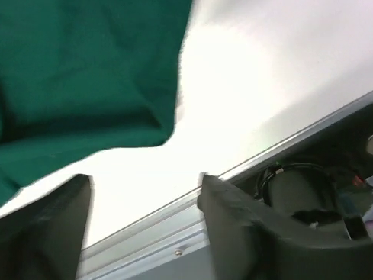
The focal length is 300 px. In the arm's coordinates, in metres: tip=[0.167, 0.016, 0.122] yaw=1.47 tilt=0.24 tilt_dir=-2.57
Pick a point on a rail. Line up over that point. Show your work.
Rail: pixel (155, 251)
Going straight down, the gripper lands at: (164, 71)
Error right in the image ≈ 0.000 m
Error up in the image ≈ -0.269 m
Image right, in the arm's axes = (cos(yaw), sin(yaw)) = (cos(1.47), sin(1.47)) = (0.101, 0.995)
Image up, in the arm's axes = (-sin(yaw), cos(yaw)) = (-0.995, 0.101)
Move = error right × image right + error up × image up = 0.000 × (0.101, 0.995) + (-0.269) × (-0.995, 0.101) = (0.268, -0.027) m
Goal = tip + move = (0.167, 0.016) + (0.268, -0.027) = (0.435, -0.011) m
Length of the move = √(0.268² + (-0.027)²) = 0.269 m
Lined up already (within 0.02 m)? 0.269 ≥ 0.02, so no
